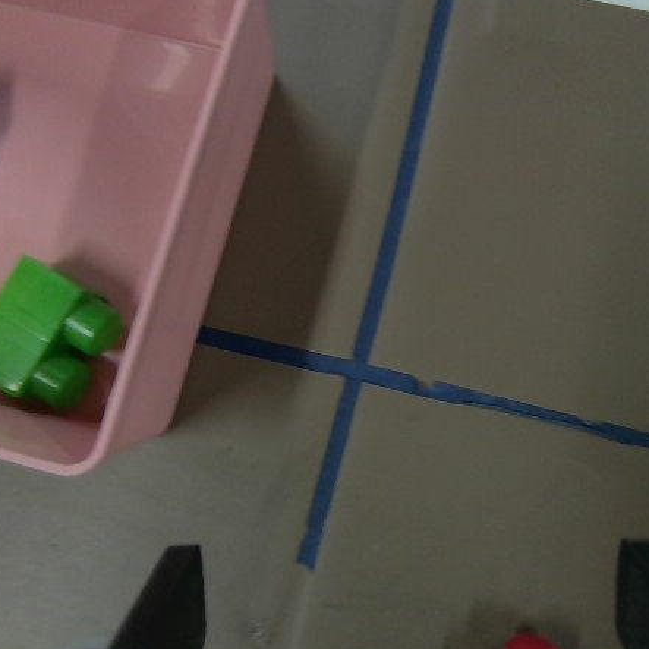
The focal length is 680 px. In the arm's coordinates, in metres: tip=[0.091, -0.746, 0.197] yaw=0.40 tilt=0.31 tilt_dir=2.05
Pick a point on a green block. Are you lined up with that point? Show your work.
Green block: at (32, 342)
Where the gripper would land: (392, 498)
Error right in the picture ~ -0.177 m
Error up in the picture ~ 0.081 m
Picture right, in the arm's axes = (cos(yaw), sin(yaw)) = (cos(0.40), sin(0.40)) = (0.921, 0.389)
Picture up, in the arm's axes = (-sin(yaw), cos(yaw)) = (-0.389, 0.921)
Move = error right * picture right + error up * picture up = -0.177 * (0.921, 0.389) + 0.081 * (-0.389, 0.921) = (-0.195, 0.006) m
New position = tip + move = (0.091, -0.746) + (-0.195, 0.006) = (-0.104, -0.740) m
Length of the move = sqrt((-0.195)**2 + 0.006**2) = 0.195 m
Lined up (within 0.02 m)? 0.195 >= 0.02, so no
